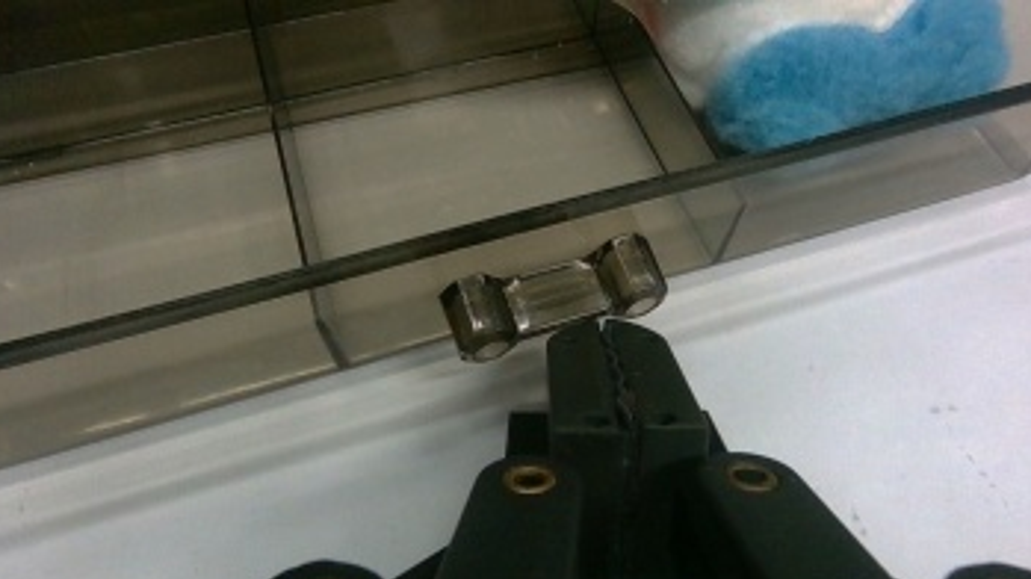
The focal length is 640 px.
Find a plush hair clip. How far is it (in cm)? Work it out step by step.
Position in the image: (796, 69)
Endpoints: (675, 75), (1002, 75)
Span in pixels = 1002 - 675 = 327 px
Physical span ~ 5.7 cm
Depth = focal length * physical span / span in pixels = 640 * 5.7 / 327 = 11.2 cm
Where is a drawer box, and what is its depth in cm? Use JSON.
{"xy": [220, 178], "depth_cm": 13.3}
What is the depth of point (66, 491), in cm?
10.4
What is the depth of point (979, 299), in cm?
12.7
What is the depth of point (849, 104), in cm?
11.8
